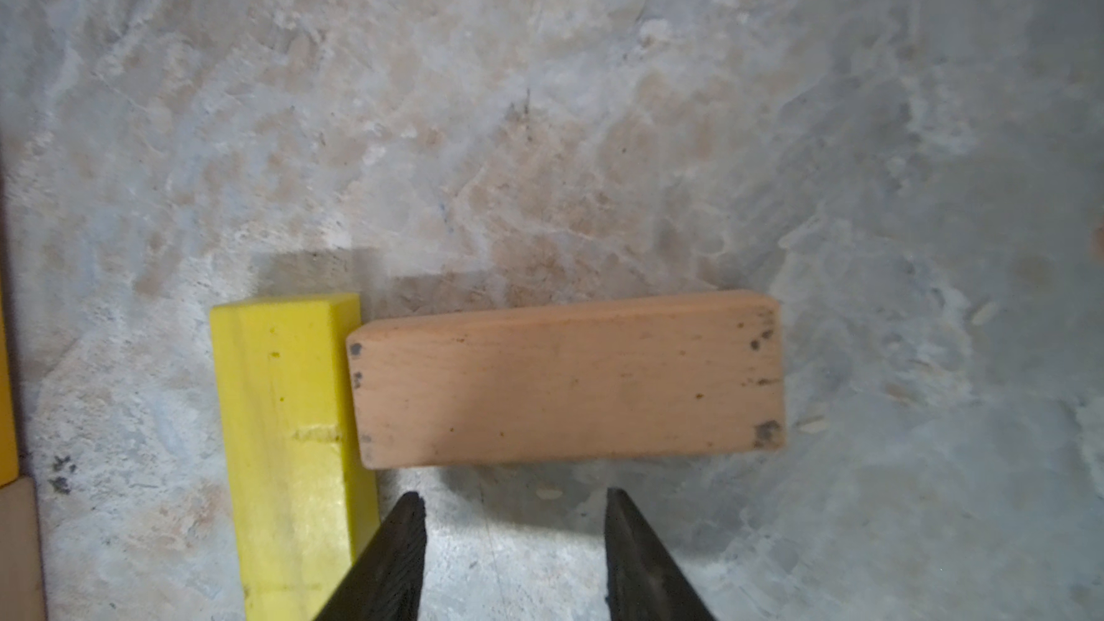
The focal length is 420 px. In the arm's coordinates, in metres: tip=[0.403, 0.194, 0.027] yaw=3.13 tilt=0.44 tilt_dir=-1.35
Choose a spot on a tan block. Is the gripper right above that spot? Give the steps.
Tan block: pixel (568, 382)
Spot straight below the gripper: (515, 481)
Error right in the picture ≈ 0.013 m
Error up in the picture ≈ 0.028 m
Picture right, in the arm's axes = (cos(yaw), sin(yaw)) = (cos(3.13), sin(3.13)) = (-1.000, 0.012)
Picture up, in the arm's axes = (-sin(yaw), cos(yaw)) = (-0.012, -1.000)
Move = error right × picture right + error up × picture up = 0.013 × (-1.000, 0.012) + 0.028 × (-0.012, -1.000) = (-0.013, -0.028) m
New position = tip + move = (0.403, 0.194) + (-0.013, -0.028) = (0.390, 0.166) m
Distance to move = √((-0.013)² + (-0.028)²) = 0.031 m
Lined up (within 0.02 m)? 0.031 ≥ 0.02, so no
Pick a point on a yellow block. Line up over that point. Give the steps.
Yellow block: pixel (291, 442)
Spot straight below the gripper: (515, 481)
Error right in the picture ≈ -0.050 m
Error up in the picture ≈ 0.013 m
Picture right, in the arm's axes = (cos(yaw), sin(yaw)) = (cos(3.13), sin(3.13)) = (-1.000, 0.012)
Picture up, in the arm's axes = (-sin(yaw), cos(yaw)) = (-0.012, -1.000)
Move = error right × picture right + error up × picture up = -0.050 × (-1.000, 0.012) + 0.013 × (-0.012, -1.000) = (0.050, -0.014) m
New position = tip + move = (0.403, 0.194) + (0.050, -0.014) = (0.453, 0.180) m
Distance to move = √(0.050² + (-0.014)²) = 0.052 m
Lined up before the move (within 0.02 m)? 0.052 ≥ 0.02, so no
